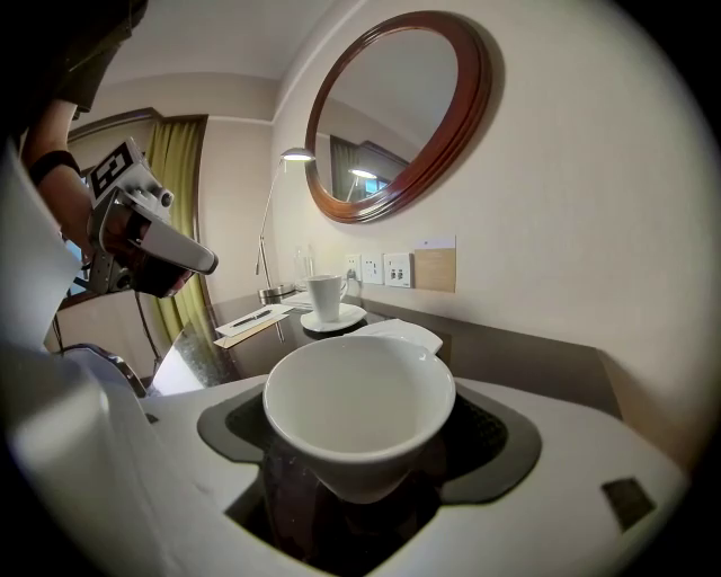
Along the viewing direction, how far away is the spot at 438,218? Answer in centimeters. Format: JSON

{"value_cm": 32.6}

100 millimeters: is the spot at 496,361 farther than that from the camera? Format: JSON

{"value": true}

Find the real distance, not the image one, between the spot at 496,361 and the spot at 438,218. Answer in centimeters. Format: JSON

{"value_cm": 28.9}

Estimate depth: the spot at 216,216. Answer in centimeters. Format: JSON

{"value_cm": 97.5}

